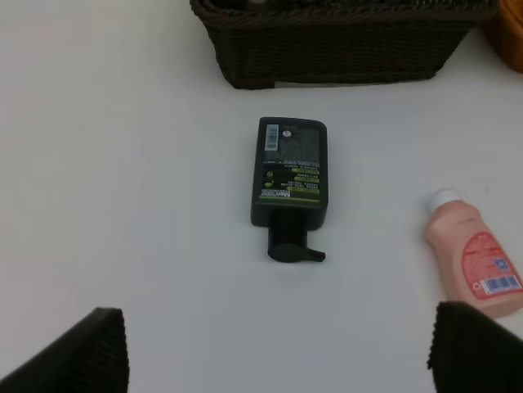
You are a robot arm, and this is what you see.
Q1. If the camera image were mistakenly flipped horizontally, would the pink bottle at <470, 255> appear to the right or left of the gripper?
A1. left

Q2. To blur out the part of the dark basket at <343, 53> for privacy, which half of the image should I blur, right or left?
A2. right

Q3. If the gripper visits the pink bottle at <470, 255> and then comes home, is the homeward part of the trip rightward as seen from the wrist camera?
A3. no

